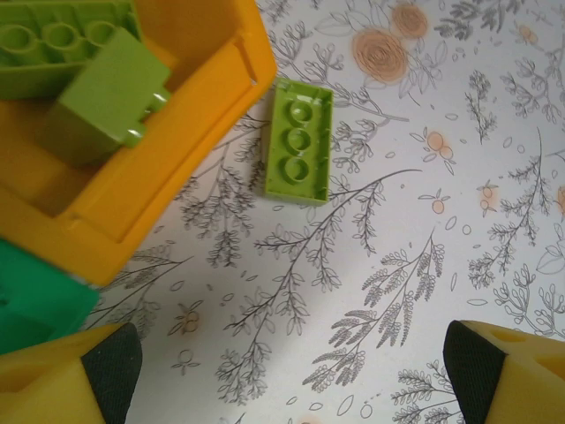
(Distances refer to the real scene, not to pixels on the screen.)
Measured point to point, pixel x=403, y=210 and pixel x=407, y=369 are 3.3 inches apart.
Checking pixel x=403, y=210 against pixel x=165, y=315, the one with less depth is pixel x=165, y=315.
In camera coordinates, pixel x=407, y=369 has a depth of 6.9 inches.
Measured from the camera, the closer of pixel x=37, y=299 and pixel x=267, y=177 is pixel x=37, y=299.
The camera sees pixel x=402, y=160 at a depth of 8.0 inches.
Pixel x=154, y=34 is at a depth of 6.6 inches.
